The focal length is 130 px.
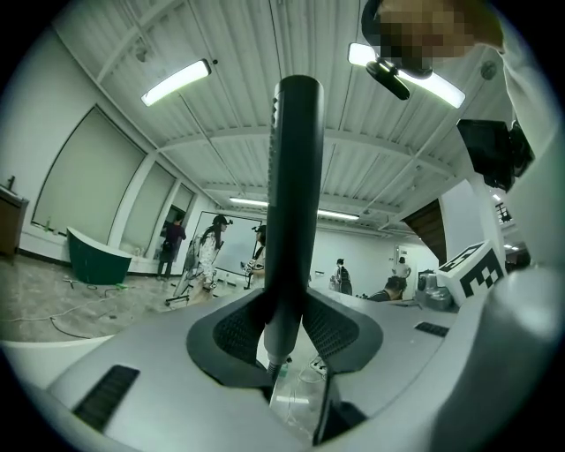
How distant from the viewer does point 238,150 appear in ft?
9.105

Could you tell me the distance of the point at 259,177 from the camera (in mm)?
3675

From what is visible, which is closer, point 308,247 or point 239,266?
point 308,247

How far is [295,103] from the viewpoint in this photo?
6.2cm

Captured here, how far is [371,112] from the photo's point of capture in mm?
1464

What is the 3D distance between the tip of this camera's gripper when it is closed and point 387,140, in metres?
2.967

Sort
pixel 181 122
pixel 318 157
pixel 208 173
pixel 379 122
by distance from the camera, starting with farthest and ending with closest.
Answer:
pixel 208 173
pixel 181 122
pixel 379 122
pixel 318 157

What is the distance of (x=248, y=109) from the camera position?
1.832m

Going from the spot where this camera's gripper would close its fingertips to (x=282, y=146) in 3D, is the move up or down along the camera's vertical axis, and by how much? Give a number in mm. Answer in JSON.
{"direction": "up", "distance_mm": 97}

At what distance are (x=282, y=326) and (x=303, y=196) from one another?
10.3 centimetres

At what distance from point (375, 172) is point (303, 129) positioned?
354.2cm

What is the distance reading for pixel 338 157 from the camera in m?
2.530

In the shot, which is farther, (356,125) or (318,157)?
(356,125)

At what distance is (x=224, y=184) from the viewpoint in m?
4.183

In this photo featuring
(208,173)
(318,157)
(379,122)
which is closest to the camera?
(318,157)

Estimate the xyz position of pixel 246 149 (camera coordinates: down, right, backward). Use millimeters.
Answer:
(-1713, -828, -2741)

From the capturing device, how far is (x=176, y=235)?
3.107 metres

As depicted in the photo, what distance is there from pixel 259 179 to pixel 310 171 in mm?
4028

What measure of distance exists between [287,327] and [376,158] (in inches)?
128.27

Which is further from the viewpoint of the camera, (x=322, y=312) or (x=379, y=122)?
(x=379, y=122)

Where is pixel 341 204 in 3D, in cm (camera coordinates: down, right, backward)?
(-61.7, 174.2, -379.6)

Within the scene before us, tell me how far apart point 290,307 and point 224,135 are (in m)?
2.975

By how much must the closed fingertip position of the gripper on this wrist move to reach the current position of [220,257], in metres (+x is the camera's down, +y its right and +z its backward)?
(0.583, -1.237, -2.314)

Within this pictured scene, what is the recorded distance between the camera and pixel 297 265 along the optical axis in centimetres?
8.4

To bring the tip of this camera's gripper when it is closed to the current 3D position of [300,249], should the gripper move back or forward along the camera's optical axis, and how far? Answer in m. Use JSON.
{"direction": "back", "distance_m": 0.028}

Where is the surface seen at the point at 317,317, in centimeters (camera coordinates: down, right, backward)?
(6.6, 2.4, -8.3)

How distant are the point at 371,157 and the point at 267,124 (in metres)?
2.176
